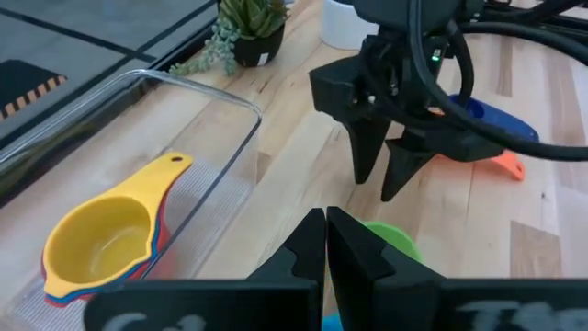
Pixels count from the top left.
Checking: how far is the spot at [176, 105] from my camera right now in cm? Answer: Around 40.9 centimetres.
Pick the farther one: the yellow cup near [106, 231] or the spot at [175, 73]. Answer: The spot at [175, 73].
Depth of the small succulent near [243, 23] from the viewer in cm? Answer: Around 40.0 centimetres.
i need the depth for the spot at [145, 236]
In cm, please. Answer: Around 25.8 centimetres.
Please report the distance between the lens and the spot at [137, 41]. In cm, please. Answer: Around 206.6 centimetres.
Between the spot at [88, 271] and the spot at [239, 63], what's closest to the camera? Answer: The spot at [88, 271].
